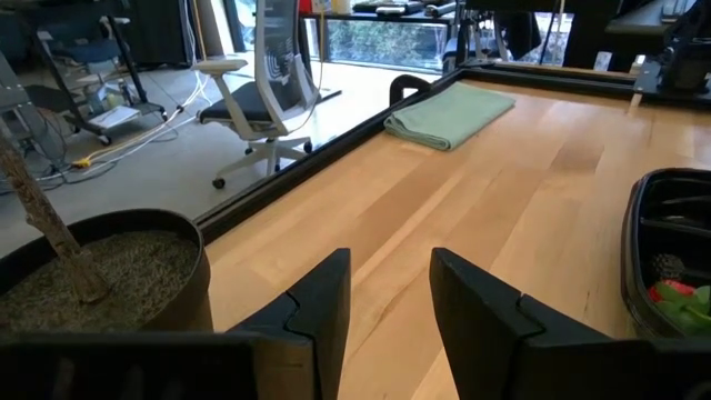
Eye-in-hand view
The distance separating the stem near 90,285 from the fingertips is 18.2 cm.
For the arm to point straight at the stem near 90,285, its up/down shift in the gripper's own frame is 5.4 cm down.
